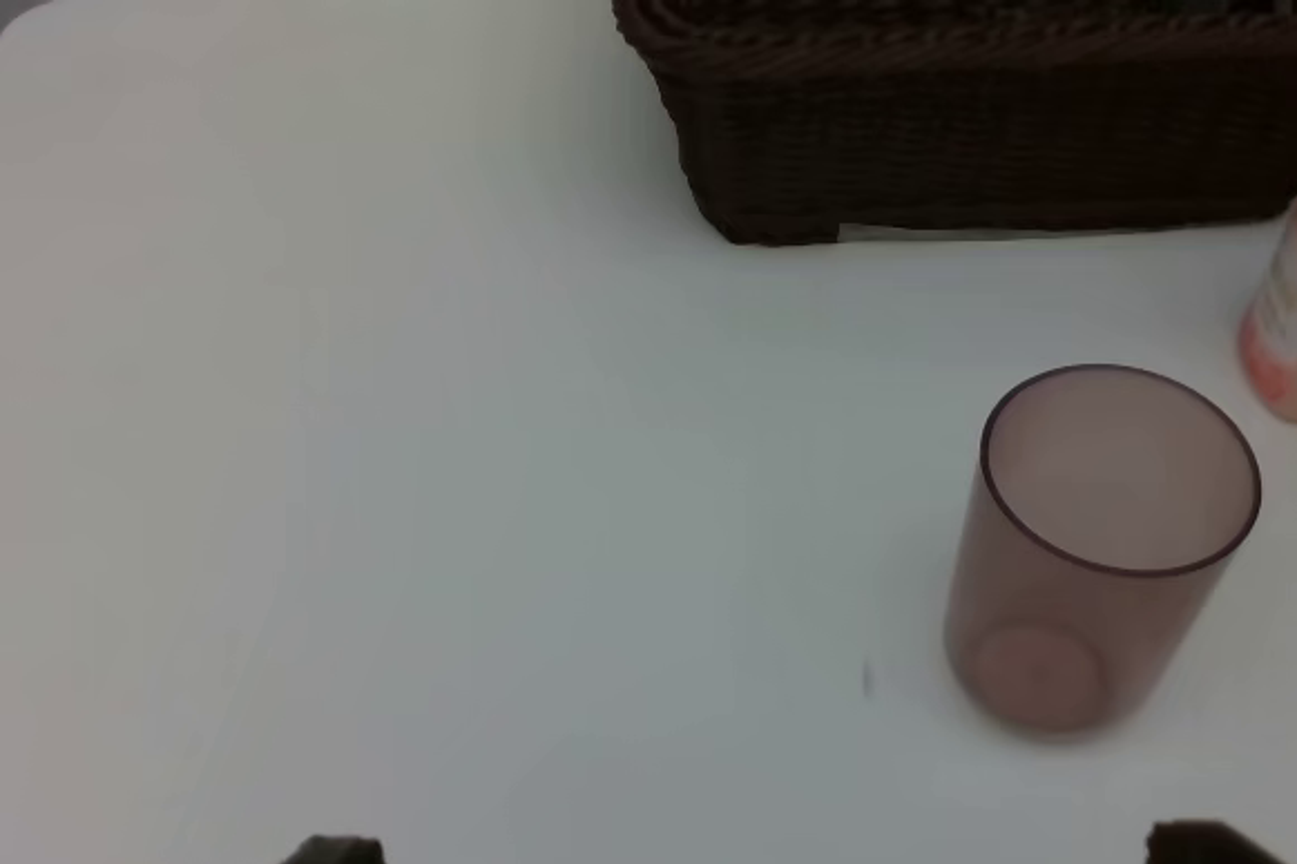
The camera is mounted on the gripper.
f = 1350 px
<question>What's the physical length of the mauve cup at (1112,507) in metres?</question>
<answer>about 0.104 m</answer>
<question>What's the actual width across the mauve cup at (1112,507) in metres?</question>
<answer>about 0.064 m</answer>
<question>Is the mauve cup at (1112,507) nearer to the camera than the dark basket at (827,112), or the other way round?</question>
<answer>the mauve cup</answer>
